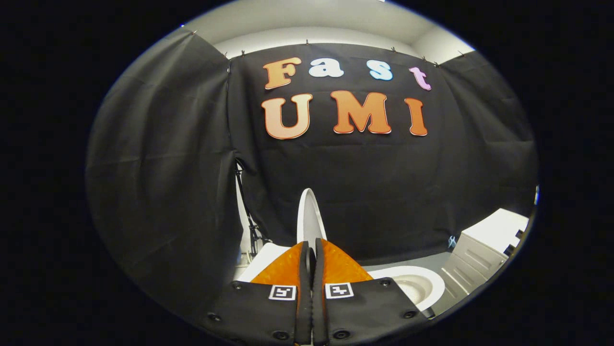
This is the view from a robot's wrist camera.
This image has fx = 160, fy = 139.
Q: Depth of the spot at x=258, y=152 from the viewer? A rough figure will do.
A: Its depth is about 1032 millimeters.
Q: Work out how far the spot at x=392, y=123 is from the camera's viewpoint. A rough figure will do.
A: It's 860 millimeters away.
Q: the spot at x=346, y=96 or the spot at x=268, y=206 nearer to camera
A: That's the spot at x=346, y=96.
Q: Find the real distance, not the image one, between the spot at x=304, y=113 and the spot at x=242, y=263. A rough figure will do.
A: 1374 millimeters
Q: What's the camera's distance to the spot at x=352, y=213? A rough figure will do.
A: Roughly 1002 millimeters from the viewpoint.
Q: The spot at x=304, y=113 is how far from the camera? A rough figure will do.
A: It's about 901 millimeters away.
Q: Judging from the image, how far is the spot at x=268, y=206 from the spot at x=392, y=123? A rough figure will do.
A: I'd say 1116 millimeters.
